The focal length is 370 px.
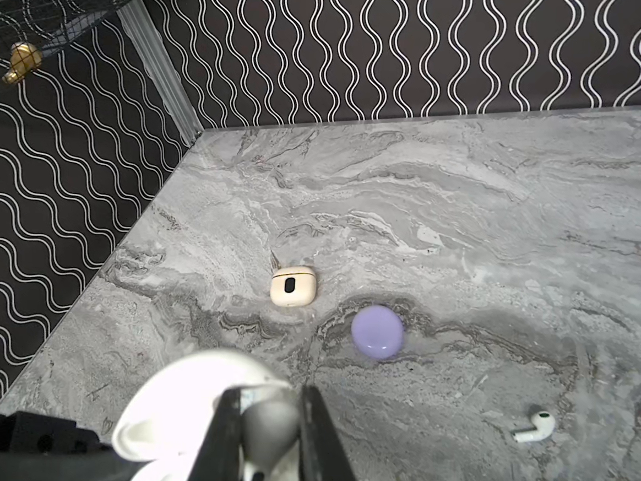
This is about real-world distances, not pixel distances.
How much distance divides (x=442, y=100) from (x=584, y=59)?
0.581 ft

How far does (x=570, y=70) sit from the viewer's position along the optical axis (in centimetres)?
53.8

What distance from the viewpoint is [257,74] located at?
0.661 m

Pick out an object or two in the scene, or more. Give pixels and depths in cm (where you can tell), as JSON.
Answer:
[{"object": "white earbud", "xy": [272, 430], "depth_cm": 8.0}, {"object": "open white charging case", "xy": [161, 410]}]

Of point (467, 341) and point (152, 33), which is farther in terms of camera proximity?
point (152, 33)

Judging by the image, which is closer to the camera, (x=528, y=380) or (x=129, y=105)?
(x=528, y=380)

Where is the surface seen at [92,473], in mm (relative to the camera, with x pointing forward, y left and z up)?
(101, 63, -60)

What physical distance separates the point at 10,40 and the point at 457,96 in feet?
2.172

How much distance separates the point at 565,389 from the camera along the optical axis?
1.112 ft

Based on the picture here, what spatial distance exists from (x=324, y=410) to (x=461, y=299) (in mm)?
344

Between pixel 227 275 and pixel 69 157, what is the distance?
0.329 m

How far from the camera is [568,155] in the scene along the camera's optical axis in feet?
1.609

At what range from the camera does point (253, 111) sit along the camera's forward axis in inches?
28.55

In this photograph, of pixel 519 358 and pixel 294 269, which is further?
pixel 294 269

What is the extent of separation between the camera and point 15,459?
105mm

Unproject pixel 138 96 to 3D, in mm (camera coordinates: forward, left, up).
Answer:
(653, 356, 262)

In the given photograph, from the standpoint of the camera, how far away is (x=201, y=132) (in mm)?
788

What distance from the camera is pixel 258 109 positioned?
0.719 m
